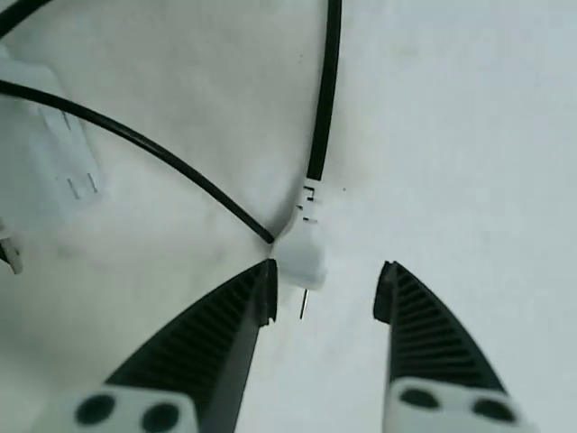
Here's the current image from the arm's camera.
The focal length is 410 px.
| depth reading for the small white plug at [302, 250] | 149 mm |
| estimated depth of the point at [78, 312] | 177 mm |
| the point at [412, 189] → the small white plug at [302, 250] length | 44 mm |
